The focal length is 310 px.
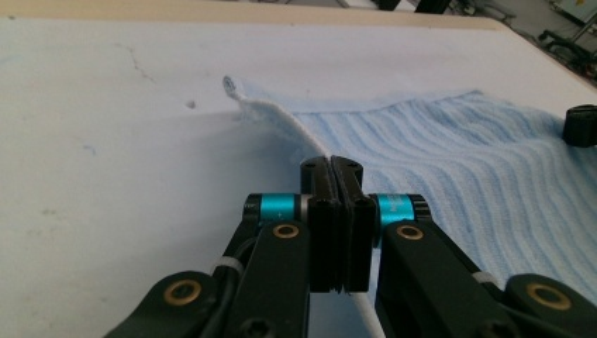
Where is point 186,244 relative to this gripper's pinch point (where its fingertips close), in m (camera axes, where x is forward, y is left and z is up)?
(0.017, 0.058, -0.025)

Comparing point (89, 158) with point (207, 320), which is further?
point (89, 158)

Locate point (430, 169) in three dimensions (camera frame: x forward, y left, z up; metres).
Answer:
(0.182, -0.078, 0.000)

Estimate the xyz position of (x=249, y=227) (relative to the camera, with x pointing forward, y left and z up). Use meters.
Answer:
(0.081, 0.013, -0.015)

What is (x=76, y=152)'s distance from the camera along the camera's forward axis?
0.143 metres

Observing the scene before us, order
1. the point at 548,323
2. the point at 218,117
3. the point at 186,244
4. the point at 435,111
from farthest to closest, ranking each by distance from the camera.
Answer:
the point at 435,111
the point at 218,117
the point at 186,244
the point at 548,323

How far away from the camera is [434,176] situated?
178mm

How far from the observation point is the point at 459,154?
0.205 meters

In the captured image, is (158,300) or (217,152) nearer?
(158,300)

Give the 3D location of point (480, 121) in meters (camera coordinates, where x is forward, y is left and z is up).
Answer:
(0.236, -0.141, 0.037)

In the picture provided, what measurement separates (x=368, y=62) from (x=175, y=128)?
0.187 metres

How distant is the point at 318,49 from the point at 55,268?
9.31 inches

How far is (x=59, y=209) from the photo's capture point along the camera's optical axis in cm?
12.5

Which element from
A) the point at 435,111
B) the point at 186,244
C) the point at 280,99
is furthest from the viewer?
the point at 435,111

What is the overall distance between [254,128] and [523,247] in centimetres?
17.4

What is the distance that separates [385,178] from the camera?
17.2 cm

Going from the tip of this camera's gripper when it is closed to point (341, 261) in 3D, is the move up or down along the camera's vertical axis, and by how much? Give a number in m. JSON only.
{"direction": "down", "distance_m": 0.018}

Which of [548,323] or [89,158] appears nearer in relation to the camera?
[548,323]

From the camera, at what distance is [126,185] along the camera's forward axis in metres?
0.140

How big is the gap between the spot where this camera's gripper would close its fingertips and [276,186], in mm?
54

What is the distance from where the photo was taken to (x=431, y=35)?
14.53 inches

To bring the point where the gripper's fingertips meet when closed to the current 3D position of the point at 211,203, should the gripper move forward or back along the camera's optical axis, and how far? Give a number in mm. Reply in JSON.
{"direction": "forward", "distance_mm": 33}

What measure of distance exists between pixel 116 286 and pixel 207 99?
117 mm

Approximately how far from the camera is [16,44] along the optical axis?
0.572 feet

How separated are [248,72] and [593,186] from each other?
0.833ft

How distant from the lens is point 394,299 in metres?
0.070

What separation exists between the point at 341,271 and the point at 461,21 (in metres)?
0.493
